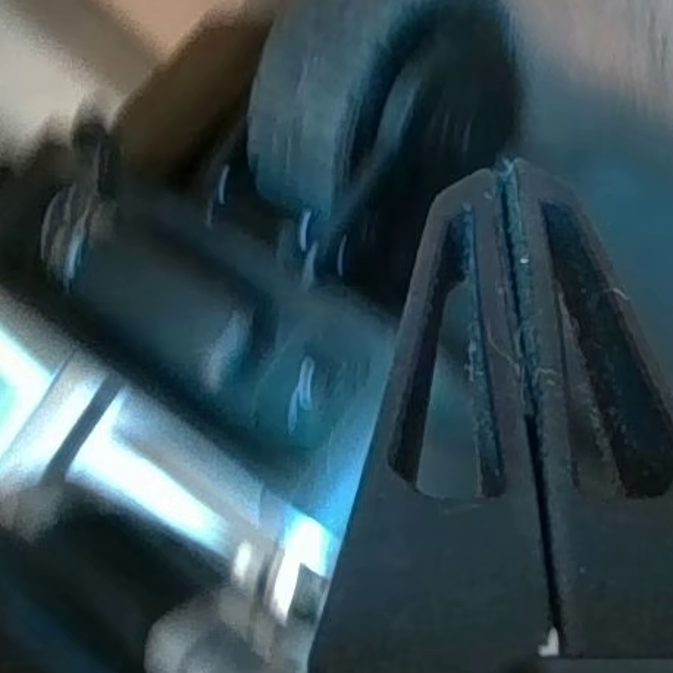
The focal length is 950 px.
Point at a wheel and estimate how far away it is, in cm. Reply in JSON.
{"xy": [401, 8], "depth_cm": 39.3}
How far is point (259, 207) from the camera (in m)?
0.41
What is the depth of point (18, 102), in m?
0.95
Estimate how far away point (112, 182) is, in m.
0.41
